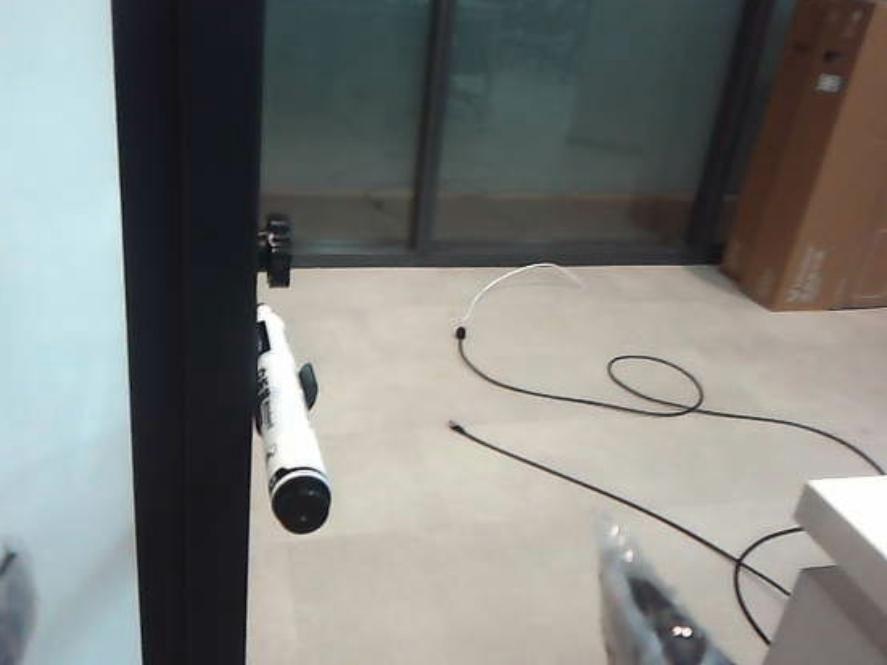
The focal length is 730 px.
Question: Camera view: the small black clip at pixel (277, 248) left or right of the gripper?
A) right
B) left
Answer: B

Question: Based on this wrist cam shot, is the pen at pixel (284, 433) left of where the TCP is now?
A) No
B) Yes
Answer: B

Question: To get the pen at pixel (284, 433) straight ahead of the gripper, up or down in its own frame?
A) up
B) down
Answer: B

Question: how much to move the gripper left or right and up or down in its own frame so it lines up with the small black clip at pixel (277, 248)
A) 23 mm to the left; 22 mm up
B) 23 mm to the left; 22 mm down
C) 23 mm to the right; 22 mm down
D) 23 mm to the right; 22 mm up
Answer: B

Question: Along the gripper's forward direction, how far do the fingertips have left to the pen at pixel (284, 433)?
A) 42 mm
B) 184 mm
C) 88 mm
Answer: C

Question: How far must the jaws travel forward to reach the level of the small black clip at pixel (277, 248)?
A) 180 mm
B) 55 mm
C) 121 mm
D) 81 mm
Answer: C

